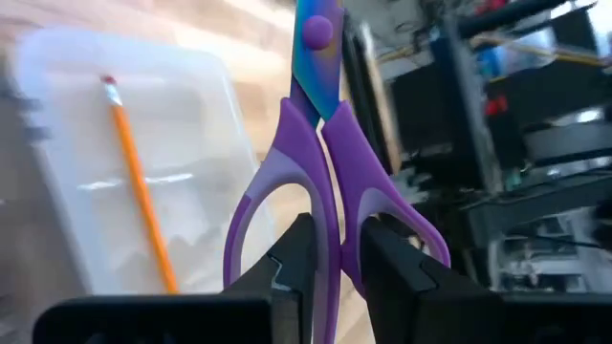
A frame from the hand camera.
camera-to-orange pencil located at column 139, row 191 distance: 0.203 m
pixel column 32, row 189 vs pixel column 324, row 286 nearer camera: pixel column 324, row 286
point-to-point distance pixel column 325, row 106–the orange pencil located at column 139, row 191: 0.161 m
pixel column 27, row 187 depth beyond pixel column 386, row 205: 0.058 m
